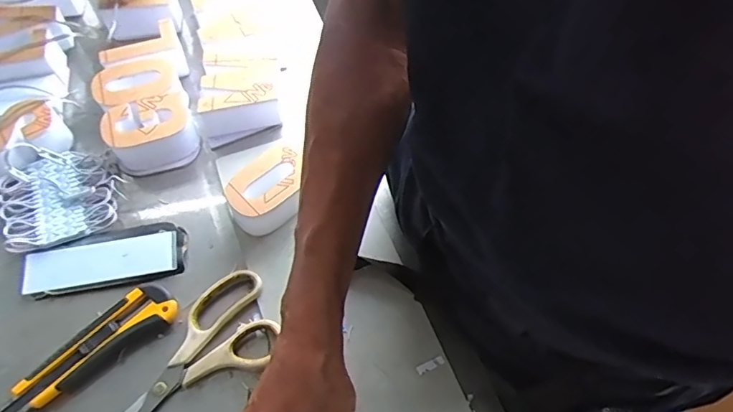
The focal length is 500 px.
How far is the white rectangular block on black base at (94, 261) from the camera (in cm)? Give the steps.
Edge pixels: (23, 274), (185, 248)
Actual span: about 15.5 cm
Apparent span = sqrt((185 - 23)^2 + (274 - 248)^2) = 164 px
Distance = focal length * actual span / apparent span = 500 * 15.5 / 164 = 47.3 cm
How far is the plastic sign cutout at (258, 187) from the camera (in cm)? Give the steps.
Edge pixels: (260, 145), (260, 236)
Actual span: about 8.9 cm
Apparent span = 236 - 145 = 91 px
Distance = focal length * actual span / apparent span = 500 * 8.9 / 91 = 48.9 cm
